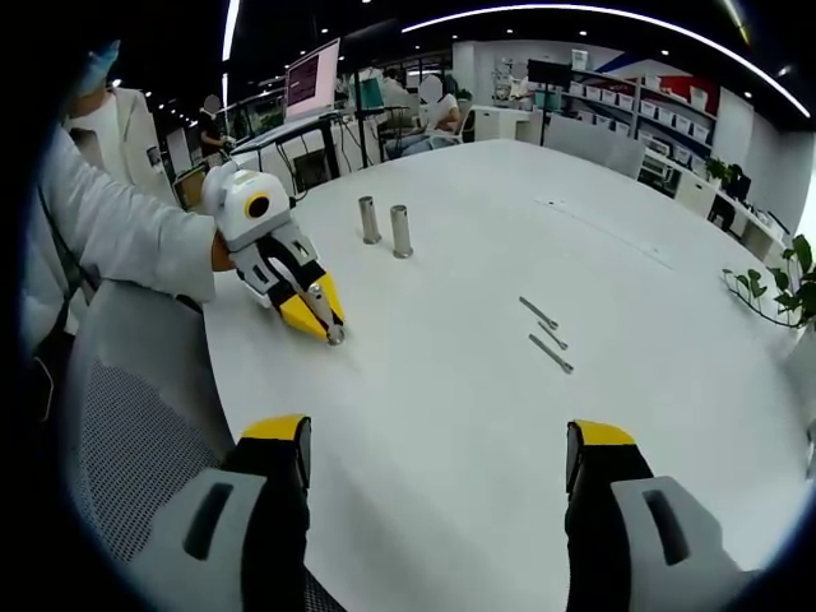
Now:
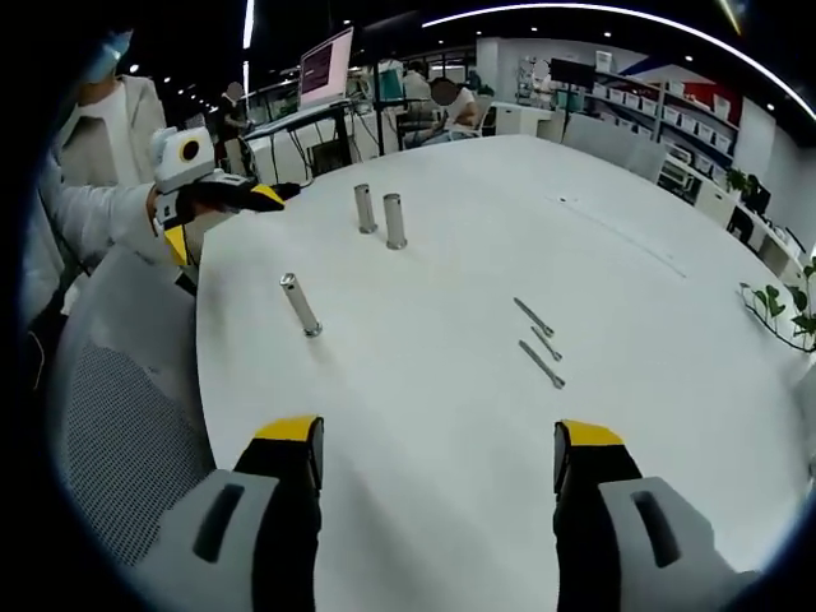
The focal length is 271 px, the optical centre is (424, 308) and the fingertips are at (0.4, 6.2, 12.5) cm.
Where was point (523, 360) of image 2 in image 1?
[533, 351]
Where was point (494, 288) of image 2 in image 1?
[497, 291]
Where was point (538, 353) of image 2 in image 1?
[547, 344]
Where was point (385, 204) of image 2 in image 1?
[392, 215]
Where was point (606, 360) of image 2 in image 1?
[605, 348]
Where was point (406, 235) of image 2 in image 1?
[411, 244]
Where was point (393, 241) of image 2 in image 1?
[399, 250]
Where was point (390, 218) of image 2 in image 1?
[397, 229]
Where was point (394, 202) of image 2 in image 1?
[401, 213]
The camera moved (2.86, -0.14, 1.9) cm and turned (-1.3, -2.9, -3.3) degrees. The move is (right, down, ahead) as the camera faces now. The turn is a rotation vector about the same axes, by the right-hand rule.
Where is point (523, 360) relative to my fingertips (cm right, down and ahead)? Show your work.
Match in image 1: (533, 351)
Lens distortion: too large to triangulate
Depth ≈ 20.4 cm
Right of the camera ≈ 7.9 cm
Down from the camera ≈ 4.1 cm
Offset = (right, down, depth) - fingertips = (7.9, 4.1, 20.4) - (0.4, 6.2, 12.5) = (7.5, -2.1, 7.9) cm
Would closing now pinch that exact spot? no
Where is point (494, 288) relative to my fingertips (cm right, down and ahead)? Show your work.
Match in image 1: (497, 291)
Lens distortion: too large to triangulate
Depth ≈ 26.2 cm
Right of the camera = (x - centre x) * depth / focal length = (494 - 424) * 26.2 / 271 = 6.8 cm
Down from the camera = (y - centre y) * depth / focal length = (288 - 308) * 26.2 / 271 = -1.9 cm
Offset = (right, down, depth) - fingertips = (6.8, -1.9, 26.2) - (0.4, 6.2, 12.5) = (6.4, -8.1, 13.7) cm
Would closing now pinch that exact spot? no
